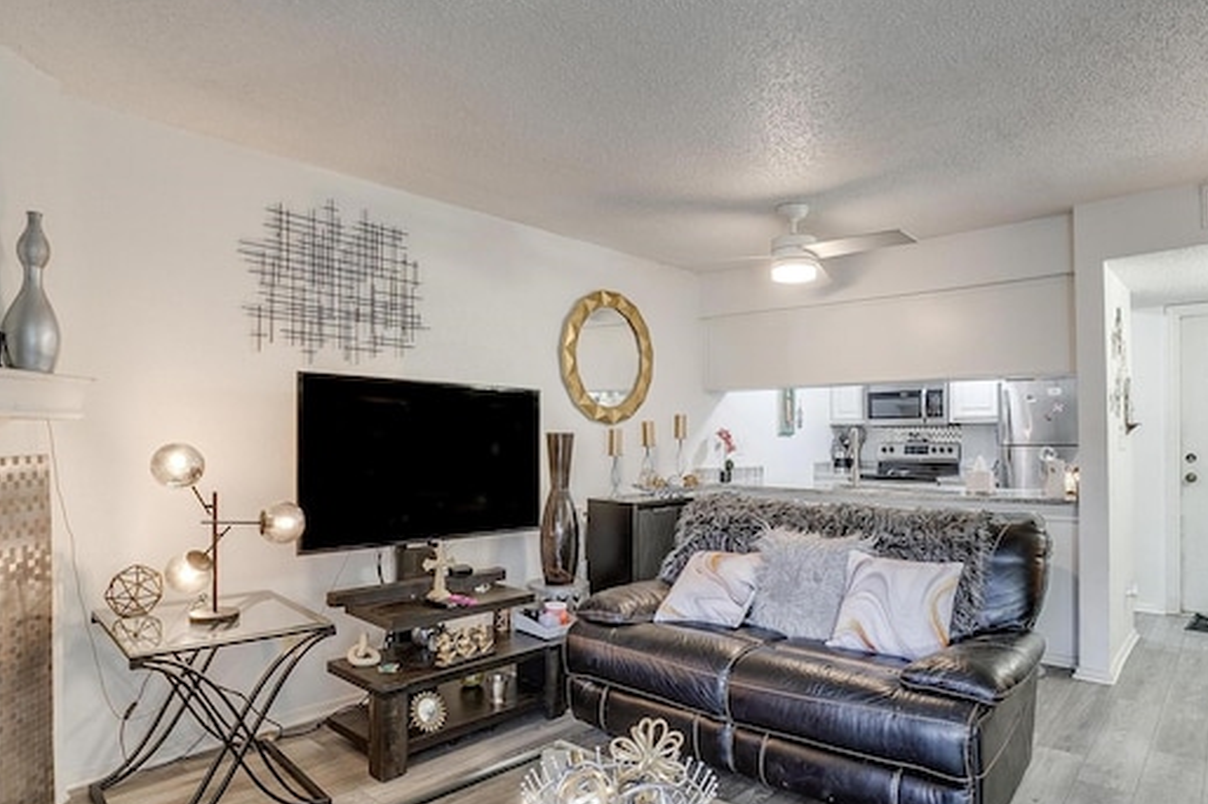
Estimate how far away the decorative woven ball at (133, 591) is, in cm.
253.5
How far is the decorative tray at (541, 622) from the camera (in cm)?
344.3
